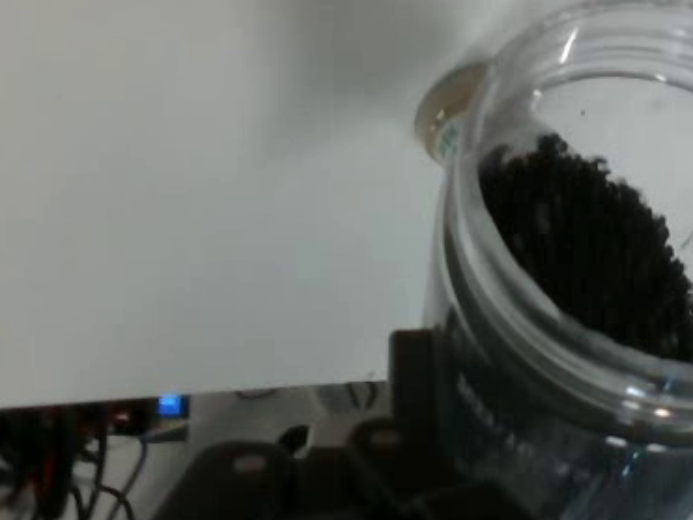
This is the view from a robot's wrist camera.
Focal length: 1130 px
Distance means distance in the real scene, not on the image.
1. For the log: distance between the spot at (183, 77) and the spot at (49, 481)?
About 17.5 inches, straight-line.
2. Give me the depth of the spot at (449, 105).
I'd estimate 14.4 inches.
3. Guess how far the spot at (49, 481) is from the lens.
The spot at (49, 481) sits about 27.6 inches away.
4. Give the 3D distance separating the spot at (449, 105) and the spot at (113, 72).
My estimate is 4.4 inches.
